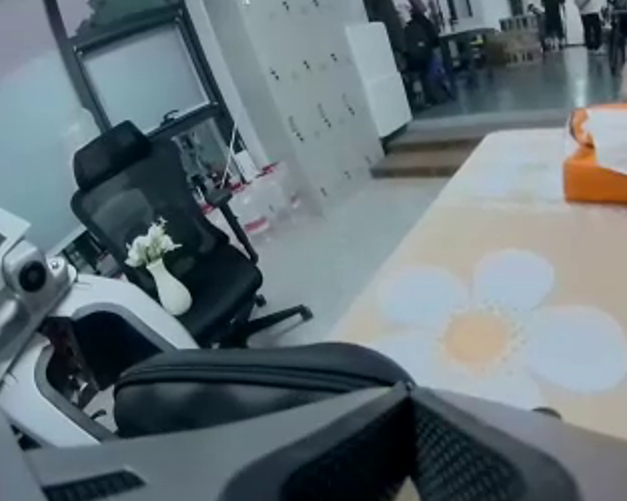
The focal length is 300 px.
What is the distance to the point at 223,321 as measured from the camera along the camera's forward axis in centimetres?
113.0

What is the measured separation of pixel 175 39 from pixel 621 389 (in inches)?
117.39

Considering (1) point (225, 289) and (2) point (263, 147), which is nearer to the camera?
(1) point (225, 289)

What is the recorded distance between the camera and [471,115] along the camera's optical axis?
235.9 centimetres

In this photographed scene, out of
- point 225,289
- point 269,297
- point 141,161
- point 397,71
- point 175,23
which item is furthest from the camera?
point 397,71

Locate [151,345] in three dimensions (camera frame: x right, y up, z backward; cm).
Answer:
(-10.2, -5.7, -18.7)

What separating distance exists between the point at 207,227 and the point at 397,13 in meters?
2.664

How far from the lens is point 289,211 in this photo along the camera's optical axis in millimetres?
2404

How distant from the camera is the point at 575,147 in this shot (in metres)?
0.186

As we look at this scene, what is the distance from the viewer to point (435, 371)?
0.527 feet

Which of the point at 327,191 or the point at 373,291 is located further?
the point at 327,191

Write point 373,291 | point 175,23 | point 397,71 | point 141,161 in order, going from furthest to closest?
1. point 397,71
2. point 175,23
3. point 141,161
4. point 373,291

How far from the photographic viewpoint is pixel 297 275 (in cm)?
184.1

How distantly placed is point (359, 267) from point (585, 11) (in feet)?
14.895

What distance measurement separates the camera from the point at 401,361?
0.179 metres

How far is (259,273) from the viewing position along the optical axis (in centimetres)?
118.3

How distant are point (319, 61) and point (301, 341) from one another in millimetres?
1957

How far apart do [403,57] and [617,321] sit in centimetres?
328.8

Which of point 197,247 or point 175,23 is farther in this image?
point 175,23

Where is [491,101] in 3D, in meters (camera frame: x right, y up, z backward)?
(1.705, 1.545, -2.470)

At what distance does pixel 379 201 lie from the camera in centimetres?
214.2

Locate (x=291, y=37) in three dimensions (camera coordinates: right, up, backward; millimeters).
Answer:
(-240, 1480, -1930)

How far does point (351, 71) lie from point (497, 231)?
2.521 meters
